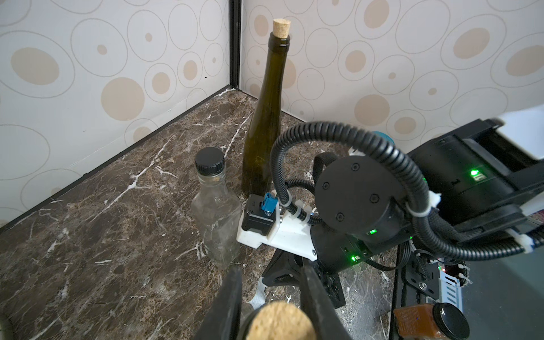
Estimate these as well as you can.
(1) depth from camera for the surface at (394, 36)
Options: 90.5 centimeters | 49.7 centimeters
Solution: 49.7 centimeters
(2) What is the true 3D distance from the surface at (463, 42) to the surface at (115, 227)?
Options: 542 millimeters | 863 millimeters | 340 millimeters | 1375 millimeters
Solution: 863 millimeters
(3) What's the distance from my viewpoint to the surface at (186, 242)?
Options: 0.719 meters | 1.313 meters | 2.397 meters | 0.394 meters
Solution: 0.394 meters
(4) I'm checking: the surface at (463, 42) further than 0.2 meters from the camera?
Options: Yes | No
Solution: Yes
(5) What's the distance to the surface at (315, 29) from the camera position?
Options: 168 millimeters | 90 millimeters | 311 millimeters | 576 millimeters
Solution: 576 millimeters
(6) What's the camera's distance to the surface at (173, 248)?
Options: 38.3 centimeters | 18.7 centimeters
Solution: 38.3 centimeters
